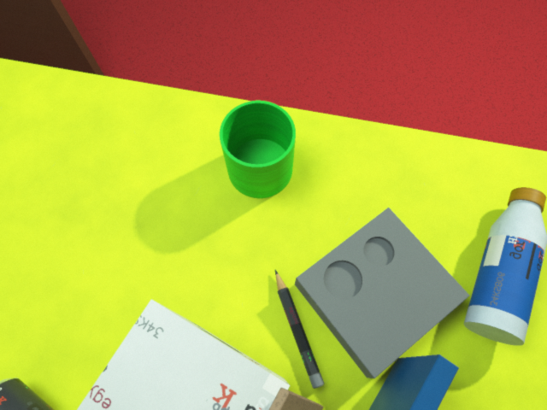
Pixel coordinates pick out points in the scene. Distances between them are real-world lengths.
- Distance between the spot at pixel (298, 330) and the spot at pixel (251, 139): 19.9cm
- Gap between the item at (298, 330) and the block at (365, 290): 0.7cm
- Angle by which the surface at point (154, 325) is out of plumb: 90°
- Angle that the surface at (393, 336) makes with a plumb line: 90°
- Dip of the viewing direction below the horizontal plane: 69°
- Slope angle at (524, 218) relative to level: 27°
